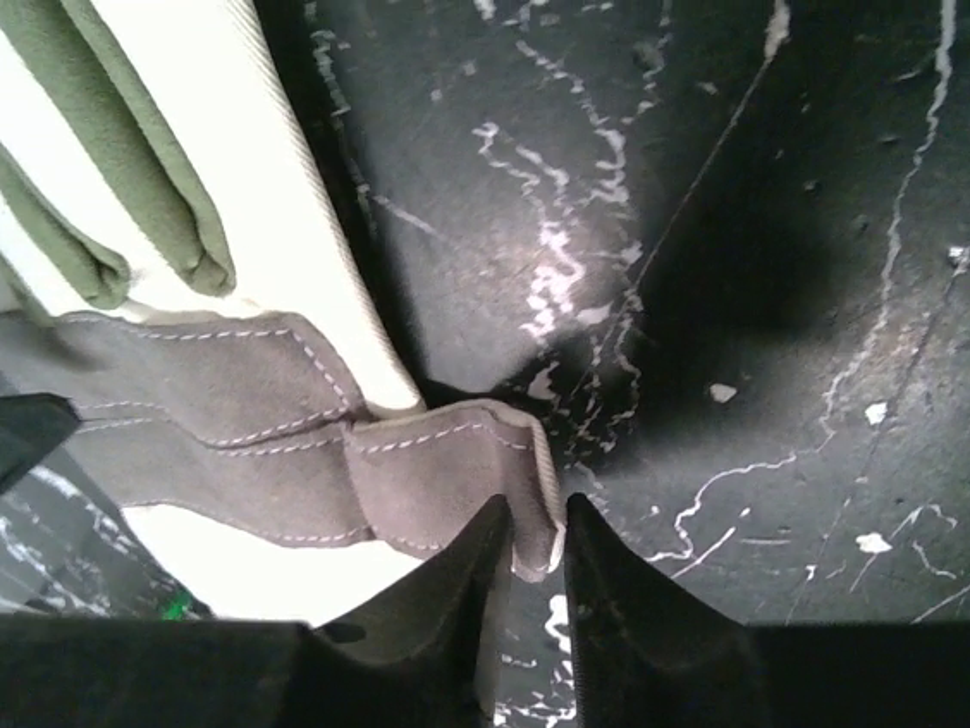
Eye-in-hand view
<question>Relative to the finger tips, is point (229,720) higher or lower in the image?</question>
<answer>lower</answer>
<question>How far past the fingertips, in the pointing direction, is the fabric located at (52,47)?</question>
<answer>about 3.0 cm</answer>
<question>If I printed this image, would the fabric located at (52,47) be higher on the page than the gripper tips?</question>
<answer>yes</answer>
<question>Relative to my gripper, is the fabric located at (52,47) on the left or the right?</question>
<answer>left</answer>
